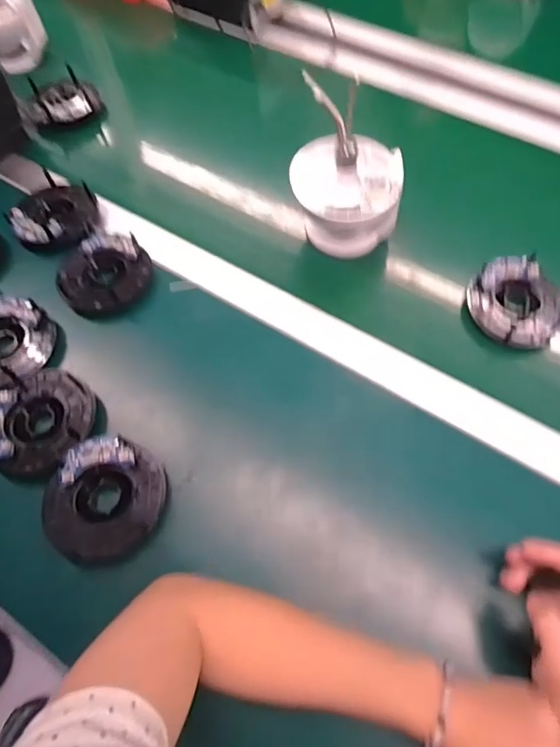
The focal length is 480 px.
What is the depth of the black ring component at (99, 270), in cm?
54.6
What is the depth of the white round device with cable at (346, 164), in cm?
55.9
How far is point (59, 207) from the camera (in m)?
0.569
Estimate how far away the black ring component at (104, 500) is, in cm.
42.4
